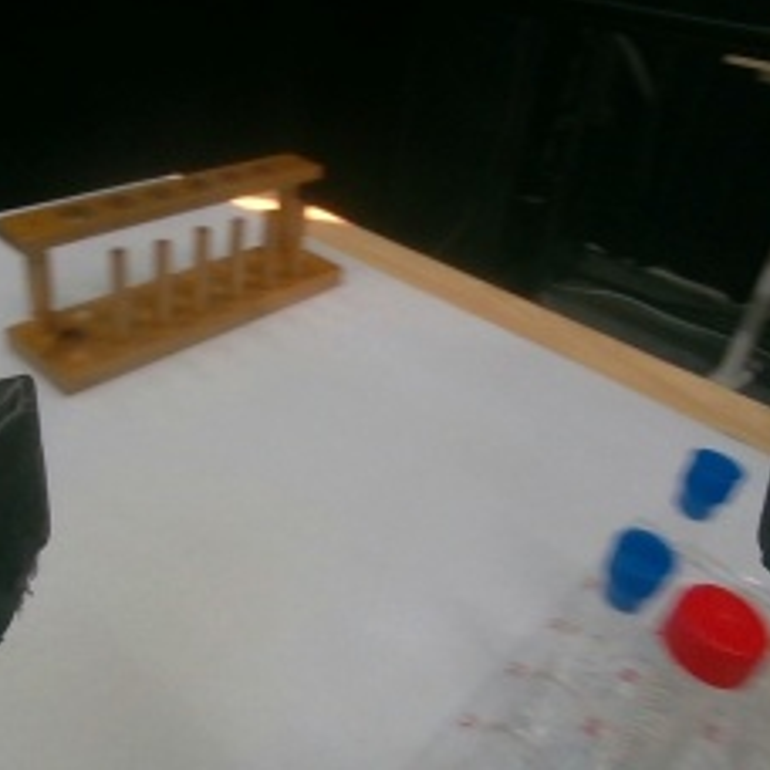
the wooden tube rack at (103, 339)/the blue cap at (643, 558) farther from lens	The wooden tube rack
